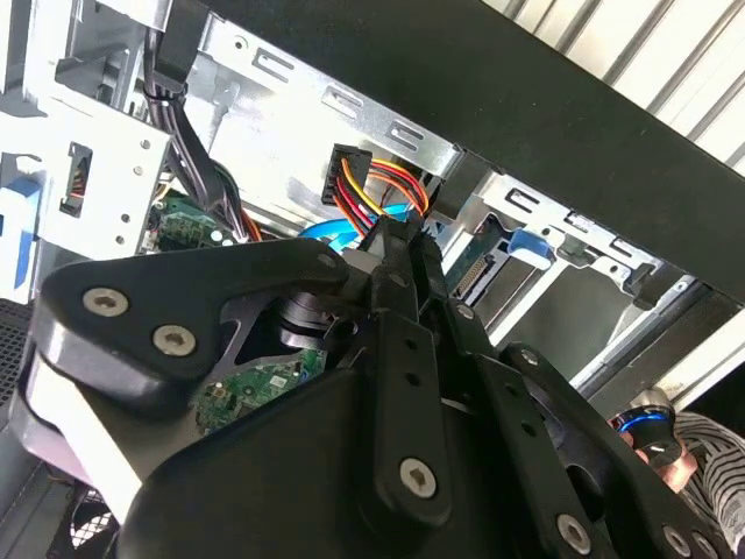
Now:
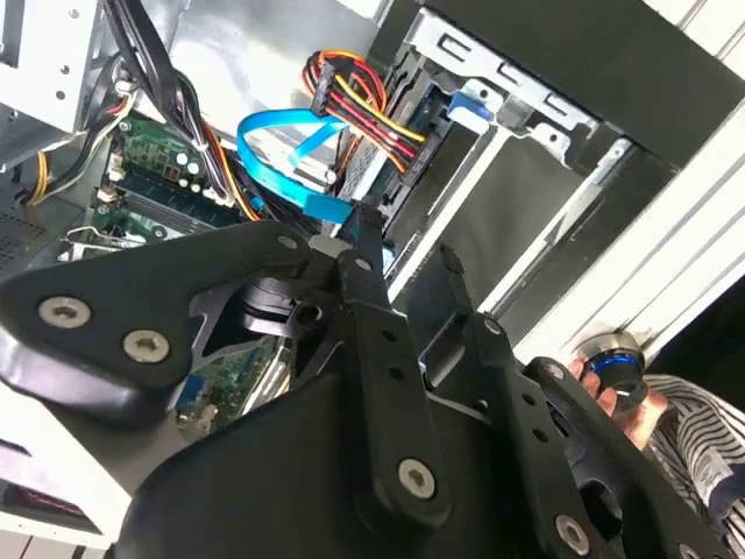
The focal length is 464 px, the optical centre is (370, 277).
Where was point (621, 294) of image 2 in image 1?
hidden
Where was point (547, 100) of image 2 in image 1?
[613, 244]
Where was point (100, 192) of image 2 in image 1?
hidden
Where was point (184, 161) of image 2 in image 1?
[219, 238]
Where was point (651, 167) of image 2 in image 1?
[717, 304]
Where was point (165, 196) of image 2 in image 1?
hidden
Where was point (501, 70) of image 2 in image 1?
[568, 219]
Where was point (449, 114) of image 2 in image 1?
[509, 248]
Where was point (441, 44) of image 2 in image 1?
[509, 198]
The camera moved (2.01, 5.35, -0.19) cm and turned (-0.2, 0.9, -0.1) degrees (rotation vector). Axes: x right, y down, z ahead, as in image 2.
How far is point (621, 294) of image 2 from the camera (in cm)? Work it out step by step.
In image 1: hidden, so can't triangulate
Depth by eye: about 43.6 cm
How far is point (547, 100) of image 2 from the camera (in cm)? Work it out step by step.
In image 1: (613, 244)
Lens distortion: small
Corrected for the turn = (613, 244) rotated by (0.2, -0.9, 0.1) degrees = (604, 243)
Shift in y = 243 - 100 = 143 px
Pixels from centre = 243 - 277 = -34 px
Depth = (focal length * move down - pixels from centre * move ahead) / shift = (464 * 5.35 - (-34) * (-0.19)) / 143 = (2482.4 - 6.46) / 143 = 2475.94 / 143 = 17.3 cm
